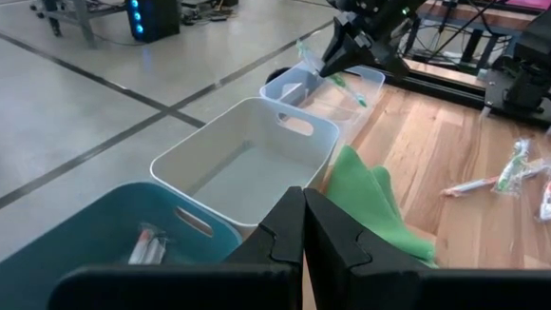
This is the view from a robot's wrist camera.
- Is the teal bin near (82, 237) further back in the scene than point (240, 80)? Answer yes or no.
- no
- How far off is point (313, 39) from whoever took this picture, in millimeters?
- approx. 3609 millimeters
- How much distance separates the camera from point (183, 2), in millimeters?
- approx. 3921 millimeters
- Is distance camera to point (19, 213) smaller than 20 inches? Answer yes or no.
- no
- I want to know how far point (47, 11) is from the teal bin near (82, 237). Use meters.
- approx. 3.867 meters
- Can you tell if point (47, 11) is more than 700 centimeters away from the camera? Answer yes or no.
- no
